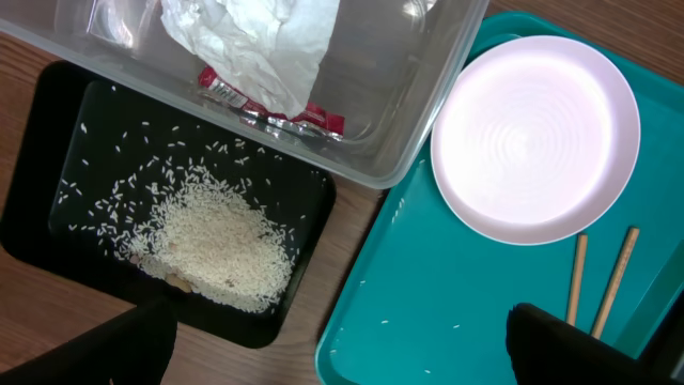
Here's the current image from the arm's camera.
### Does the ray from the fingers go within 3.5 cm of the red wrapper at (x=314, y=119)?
yes

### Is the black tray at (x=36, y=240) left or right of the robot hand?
left

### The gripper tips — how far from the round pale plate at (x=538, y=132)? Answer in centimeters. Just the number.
30.9

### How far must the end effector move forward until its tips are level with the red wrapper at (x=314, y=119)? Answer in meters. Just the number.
0.215

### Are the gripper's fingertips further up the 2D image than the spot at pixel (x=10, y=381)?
yes

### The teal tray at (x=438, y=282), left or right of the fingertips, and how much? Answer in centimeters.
9.8 right

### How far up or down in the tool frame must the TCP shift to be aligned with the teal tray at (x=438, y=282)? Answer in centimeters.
16.5 down

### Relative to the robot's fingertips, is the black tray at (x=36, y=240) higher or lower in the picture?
higher

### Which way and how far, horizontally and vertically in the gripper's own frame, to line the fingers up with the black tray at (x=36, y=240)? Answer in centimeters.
30.3 left; 11.8 down

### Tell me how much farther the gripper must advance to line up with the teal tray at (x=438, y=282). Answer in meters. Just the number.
0.207

